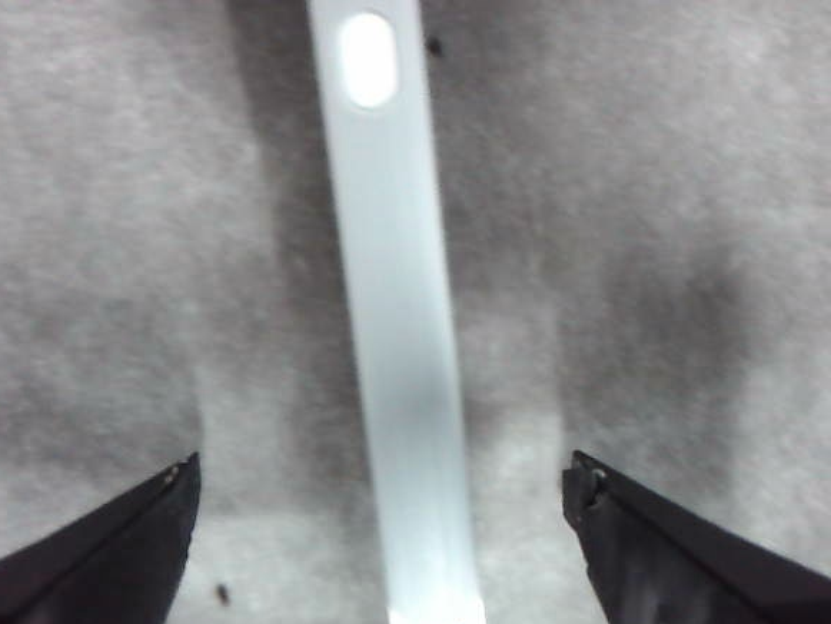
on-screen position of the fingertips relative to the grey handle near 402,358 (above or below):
Below.
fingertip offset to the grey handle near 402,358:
0.004 m right, 0.026 m up and 0.001 m back.
